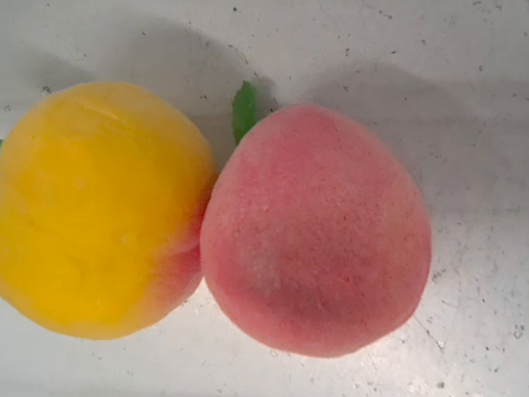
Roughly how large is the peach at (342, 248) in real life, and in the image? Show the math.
Actual size ≈ 6.9 cm
Edge pixels: (215, 185), (423, 289)
Apparent size = sqrt((423 - 215)^2 + (289 - 185)^2) = 233 px
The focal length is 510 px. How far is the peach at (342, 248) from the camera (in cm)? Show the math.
Depth = focal length * actual size / apparent size = 510 * 6.9 / 233 = 15.1 cm
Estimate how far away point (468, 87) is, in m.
0.196
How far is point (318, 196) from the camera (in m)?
0.142
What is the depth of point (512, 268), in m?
0.195
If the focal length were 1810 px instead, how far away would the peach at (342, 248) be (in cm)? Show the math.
Depth = focal length * actual size / apparent size = 1810 * 6.9 / 233 = 53.6 cm
